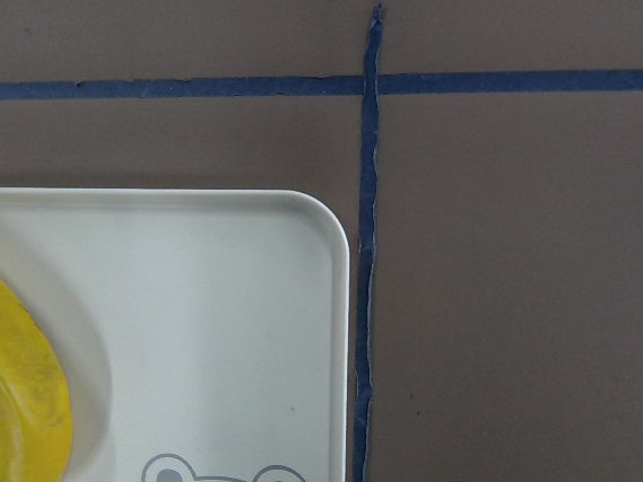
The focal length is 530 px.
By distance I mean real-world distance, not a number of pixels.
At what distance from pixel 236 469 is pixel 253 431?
0.085ft

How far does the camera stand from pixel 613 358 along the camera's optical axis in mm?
266

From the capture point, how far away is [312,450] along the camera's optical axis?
29.4 cm

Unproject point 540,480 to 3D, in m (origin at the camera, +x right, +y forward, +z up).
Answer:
(0.117, 0.277, -0.128)

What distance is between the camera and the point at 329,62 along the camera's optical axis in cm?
27.6

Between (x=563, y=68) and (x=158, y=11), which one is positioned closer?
(x=563, y=68)

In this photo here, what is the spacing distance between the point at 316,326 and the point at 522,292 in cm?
11.0

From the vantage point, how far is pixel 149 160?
29.8 cm

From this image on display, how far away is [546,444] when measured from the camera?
27.5cm

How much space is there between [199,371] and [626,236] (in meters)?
0.24

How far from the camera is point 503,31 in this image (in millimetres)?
261

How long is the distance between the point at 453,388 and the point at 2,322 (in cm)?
25.3

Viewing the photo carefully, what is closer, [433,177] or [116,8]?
[433,177]

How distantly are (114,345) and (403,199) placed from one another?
0.19 meters

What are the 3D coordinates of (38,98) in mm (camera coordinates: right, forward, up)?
(-163, 306, 82)

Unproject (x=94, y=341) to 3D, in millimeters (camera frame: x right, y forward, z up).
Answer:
(-135, 312, -60)

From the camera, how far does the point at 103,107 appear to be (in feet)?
0.98

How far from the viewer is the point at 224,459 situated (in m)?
0.30

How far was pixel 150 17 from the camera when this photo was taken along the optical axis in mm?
291

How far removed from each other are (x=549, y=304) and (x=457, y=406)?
0.07 metres

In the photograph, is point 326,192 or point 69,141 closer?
point 326,192
